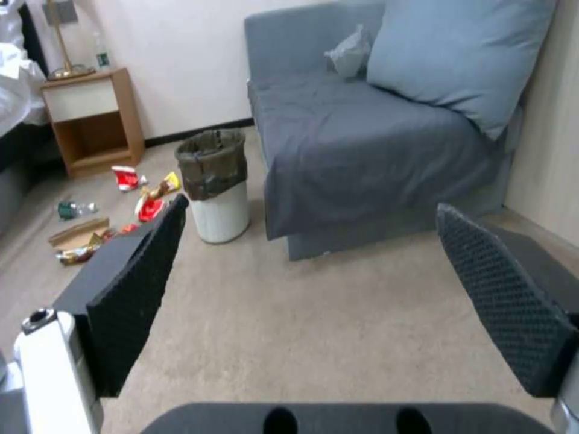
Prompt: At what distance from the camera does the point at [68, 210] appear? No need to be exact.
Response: 1.36 m

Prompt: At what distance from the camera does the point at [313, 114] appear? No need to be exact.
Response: 1.01 m

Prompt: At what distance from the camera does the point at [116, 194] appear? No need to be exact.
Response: 1.55 m

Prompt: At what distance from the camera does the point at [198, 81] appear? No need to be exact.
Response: 2.06 m

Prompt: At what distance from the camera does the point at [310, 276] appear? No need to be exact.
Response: 0.87 m

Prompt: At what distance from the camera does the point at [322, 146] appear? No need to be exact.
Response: 0.81 m

